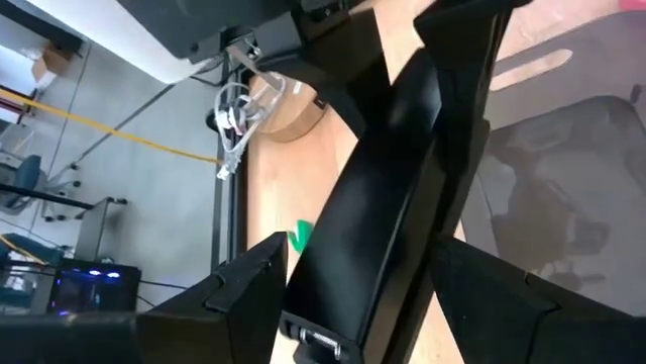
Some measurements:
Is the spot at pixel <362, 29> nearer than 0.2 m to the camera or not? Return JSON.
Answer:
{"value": true}
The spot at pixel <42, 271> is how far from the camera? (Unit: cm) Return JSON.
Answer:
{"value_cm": 196.6}
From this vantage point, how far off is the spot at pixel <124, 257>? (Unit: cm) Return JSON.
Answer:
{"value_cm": 240.1}
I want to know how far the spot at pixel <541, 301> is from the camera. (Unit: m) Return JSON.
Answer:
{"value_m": 0.062}
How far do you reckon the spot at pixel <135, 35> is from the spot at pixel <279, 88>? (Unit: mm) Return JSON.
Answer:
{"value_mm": 196}
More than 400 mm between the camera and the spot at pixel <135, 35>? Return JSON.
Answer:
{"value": false}
